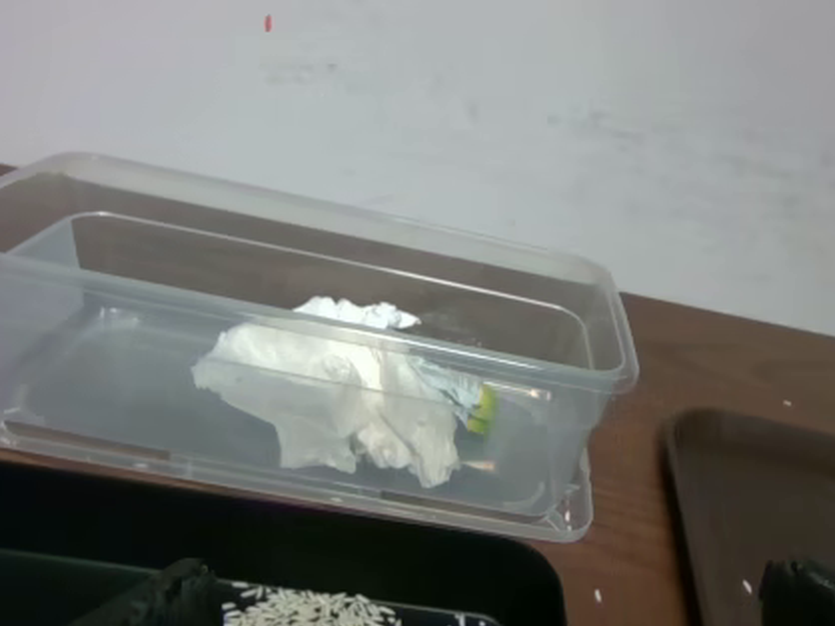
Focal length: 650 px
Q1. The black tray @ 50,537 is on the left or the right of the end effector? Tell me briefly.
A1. Left, as far as I can tell.

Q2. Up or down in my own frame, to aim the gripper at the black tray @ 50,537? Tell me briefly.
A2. It's down in the gripper's frame.

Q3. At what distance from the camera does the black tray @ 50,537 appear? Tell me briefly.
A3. It's about 26.5 centimetres away.

